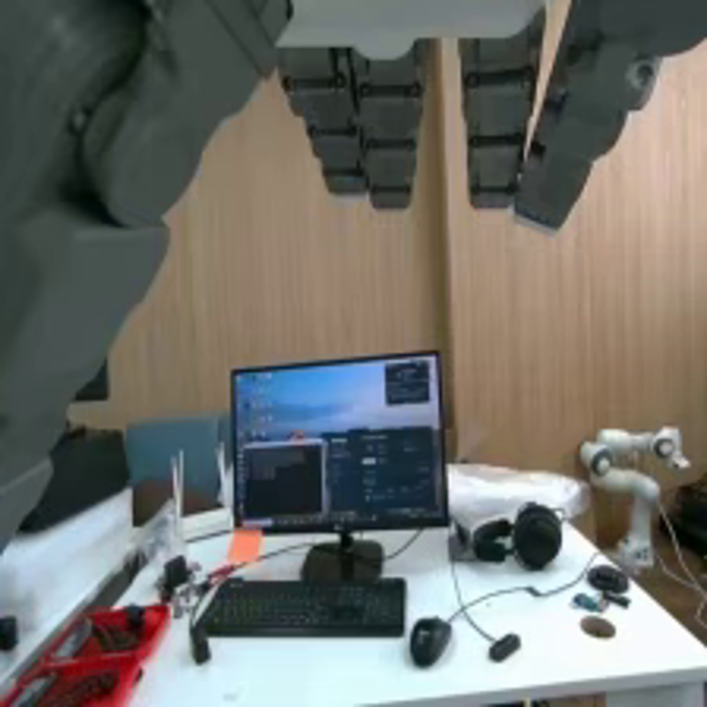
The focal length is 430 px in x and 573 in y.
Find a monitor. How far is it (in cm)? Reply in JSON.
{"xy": [345, 446], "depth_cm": 108.5}
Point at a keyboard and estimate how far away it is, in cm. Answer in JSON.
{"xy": [285, 610], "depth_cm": 92.3}
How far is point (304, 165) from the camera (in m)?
2.84
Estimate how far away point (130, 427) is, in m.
2.57
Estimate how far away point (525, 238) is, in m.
2.53
